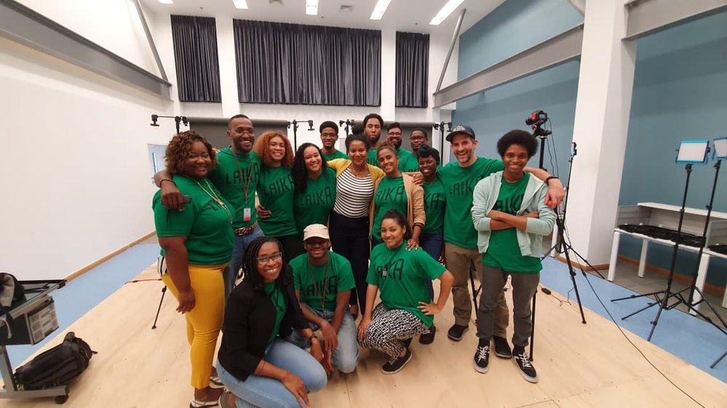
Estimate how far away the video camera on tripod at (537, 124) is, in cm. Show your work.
Edges: (532, 112), (549, 135)
True size ≈ 31.1 cm
Size in pixels = √((549 - 532)² + (135 - 112)²) = 29 px
Focal length ≈ 300 px
Depth = focal length · true size / size in pixels = 300 · 31.1 / 29 = 321.7 cm
